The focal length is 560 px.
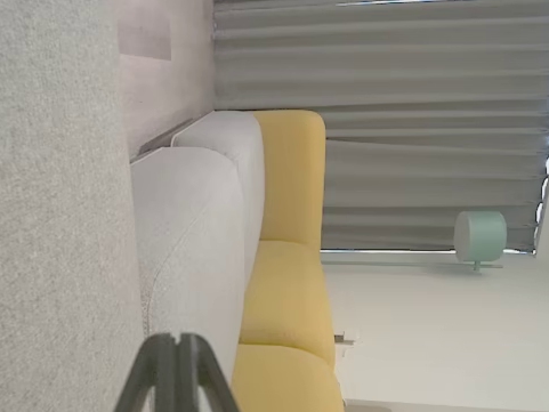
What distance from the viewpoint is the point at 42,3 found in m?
0.24

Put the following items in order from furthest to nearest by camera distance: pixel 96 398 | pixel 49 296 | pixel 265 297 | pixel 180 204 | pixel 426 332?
pixel 426 332 > pixel 265 297 > pixel 180 204 > pixel 96 398 > pixel 49 296

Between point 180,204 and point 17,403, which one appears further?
point 180,204

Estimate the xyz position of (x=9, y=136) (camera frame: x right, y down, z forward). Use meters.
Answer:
(-0.098, -0.027, 0.203)

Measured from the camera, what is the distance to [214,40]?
3.57 meters

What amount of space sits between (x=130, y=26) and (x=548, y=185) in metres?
2.93

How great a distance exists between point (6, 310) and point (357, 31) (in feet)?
11.87

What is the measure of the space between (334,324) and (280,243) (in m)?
0.49

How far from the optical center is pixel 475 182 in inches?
149.04

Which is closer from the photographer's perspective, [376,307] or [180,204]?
[180,204]

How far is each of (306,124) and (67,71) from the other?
2689 millimetres

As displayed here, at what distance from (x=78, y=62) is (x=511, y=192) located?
383.5cm

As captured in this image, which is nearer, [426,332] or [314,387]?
[314,387]

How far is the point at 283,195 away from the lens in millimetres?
2895

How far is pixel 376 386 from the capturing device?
2.14 metres

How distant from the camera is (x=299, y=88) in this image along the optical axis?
3.67m

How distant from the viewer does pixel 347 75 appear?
3.66 m

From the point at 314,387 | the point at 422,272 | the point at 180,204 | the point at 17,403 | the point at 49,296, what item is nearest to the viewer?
the point at 17,403

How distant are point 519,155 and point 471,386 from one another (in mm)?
1967

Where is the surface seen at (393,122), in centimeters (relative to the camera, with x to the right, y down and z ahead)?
(69.9, -48.1, 371.2)

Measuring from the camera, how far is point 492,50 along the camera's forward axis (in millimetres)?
3632

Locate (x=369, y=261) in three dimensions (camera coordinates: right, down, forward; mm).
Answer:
(588, 366, 3688)

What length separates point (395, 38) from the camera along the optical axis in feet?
11.87
